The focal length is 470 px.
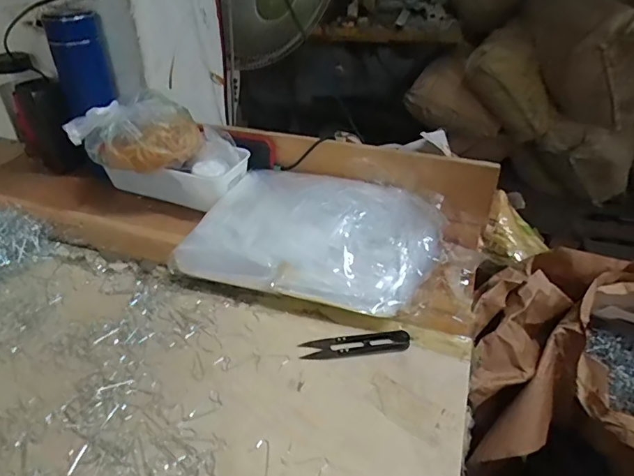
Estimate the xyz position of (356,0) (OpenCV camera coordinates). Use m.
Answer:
(0.151, -0.902, 1.777)

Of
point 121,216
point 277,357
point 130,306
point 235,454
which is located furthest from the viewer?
point 121,216

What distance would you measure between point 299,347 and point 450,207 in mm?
264

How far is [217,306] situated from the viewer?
0.487 m

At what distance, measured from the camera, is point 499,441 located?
0.506 m

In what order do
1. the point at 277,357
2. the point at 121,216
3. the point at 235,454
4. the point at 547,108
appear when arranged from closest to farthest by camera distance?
the point at 235,454, the point at 277,357, the point at 121,216, the point at 547,108

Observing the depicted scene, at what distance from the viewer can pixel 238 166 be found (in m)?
0.621

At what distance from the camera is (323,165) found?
2.045ft

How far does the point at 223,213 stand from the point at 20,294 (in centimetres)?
23.1

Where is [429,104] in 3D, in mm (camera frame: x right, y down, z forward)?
(384, -454, 1589)

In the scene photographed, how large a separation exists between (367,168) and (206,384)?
0.329m

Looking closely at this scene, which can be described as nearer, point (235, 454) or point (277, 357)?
point (235, 454)

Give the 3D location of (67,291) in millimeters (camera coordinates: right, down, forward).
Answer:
(-269, 58, 504)

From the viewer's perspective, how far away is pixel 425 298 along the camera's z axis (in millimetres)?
494

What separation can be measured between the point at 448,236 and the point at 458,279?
0.070 metres

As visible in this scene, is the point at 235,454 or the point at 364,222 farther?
the point at 364,222

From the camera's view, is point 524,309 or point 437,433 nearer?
point 437,433

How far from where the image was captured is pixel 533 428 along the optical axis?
503 mm

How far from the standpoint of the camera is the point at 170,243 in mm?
561

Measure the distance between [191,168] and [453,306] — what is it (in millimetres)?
361

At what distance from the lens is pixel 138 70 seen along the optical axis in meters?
0.632

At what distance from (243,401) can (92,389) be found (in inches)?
5.11

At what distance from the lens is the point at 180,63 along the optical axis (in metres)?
0.713
